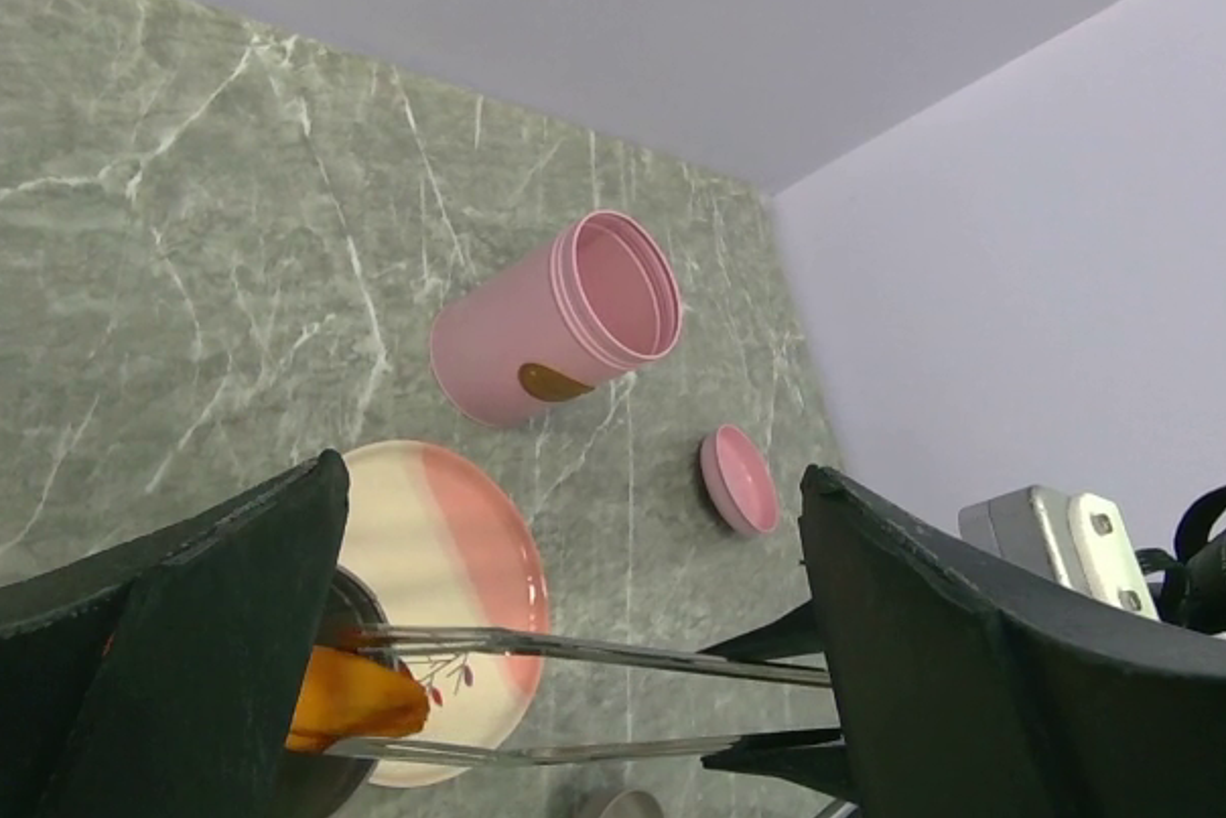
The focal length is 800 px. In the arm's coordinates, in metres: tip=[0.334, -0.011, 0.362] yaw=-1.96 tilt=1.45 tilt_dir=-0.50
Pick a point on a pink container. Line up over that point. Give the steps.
Pink container: pixel (585, 309)
Going straight down, the gripper lands at: (85, 687)
Error right in the image ≈ 0.171 m
Error up in the image ≈ 0.226 m
Image right, in the arm's axes = (cos(yaw), sin(yaw)) = (cos(-1.96), sin(-1.96)) = (-0.379, -0.925)
Image up, in the arm's axes = (-sin(yaw), cos(yaw)) = (0.925, -0.379)
Move = error right · image right + error up · image up = 0.171 · (-0.379, -0.925) + 0.226 · (0.925, -0.379) = (0.144, -0.244) m
New position = tip + move = (0.334, -0.011) + (0.144, -0.244) = (0.478, -0.255) m
Distance to move = √(0.144² + (-0.244)²) = 0.283 m
Lined up before moving (within 0.02 m)? 0.283 ≥ 0.02, so no
